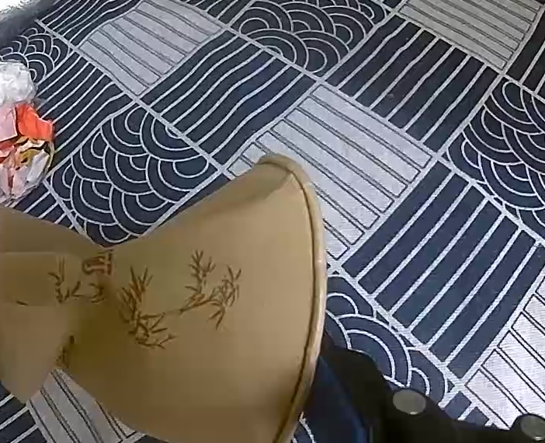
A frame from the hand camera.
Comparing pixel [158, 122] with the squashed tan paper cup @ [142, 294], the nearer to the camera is the squashed tan paper cup @ [142, 294].
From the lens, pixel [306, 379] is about 9.8 centimetres away.
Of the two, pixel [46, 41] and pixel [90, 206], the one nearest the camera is pixel [90, 206].
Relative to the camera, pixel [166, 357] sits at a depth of 9.3 centimetres.
